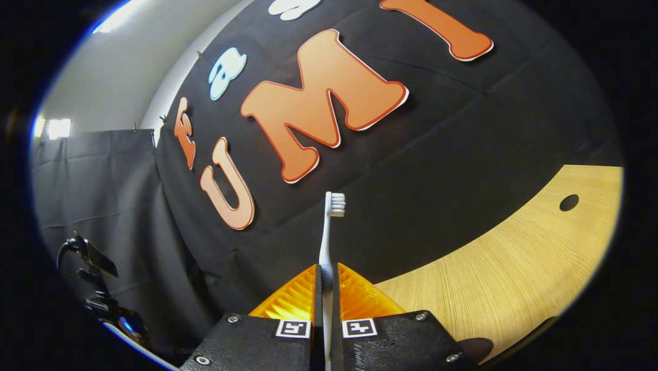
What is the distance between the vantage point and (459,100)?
29.2cm

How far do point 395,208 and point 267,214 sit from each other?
36.0cm

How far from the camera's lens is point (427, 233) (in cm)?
38.4

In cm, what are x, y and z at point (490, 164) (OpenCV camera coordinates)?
(32.0, -4.4, 29.7)

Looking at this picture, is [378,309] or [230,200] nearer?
[378,309]

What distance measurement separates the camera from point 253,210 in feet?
1.928

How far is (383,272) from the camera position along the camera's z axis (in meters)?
0.450

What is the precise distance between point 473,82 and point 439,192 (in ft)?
0.884

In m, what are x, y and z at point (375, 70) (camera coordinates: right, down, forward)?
(0.098, -0.267, 0.341)

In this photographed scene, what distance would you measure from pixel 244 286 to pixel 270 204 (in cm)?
51.8

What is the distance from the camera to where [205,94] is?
0.635 m

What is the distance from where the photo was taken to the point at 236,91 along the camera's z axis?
0.534m

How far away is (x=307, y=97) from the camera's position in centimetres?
41.4

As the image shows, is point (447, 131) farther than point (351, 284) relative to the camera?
Yes

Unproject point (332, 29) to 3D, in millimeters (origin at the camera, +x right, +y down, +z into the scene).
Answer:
(10, -443, 354)

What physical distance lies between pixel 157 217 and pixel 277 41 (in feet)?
3.420

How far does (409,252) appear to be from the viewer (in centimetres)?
41.1

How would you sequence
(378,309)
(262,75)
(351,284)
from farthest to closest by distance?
(262,75)
(351,284)
(378,309)

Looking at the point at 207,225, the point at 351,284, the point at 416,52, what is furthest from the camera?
the point at 207,225

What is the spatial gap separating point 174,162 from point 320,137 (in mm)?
913

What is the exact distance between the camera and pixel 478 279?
233 mm

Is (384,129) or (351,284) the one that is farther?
(384,129)

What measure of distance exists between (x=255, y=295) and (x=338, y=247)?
0.554 m
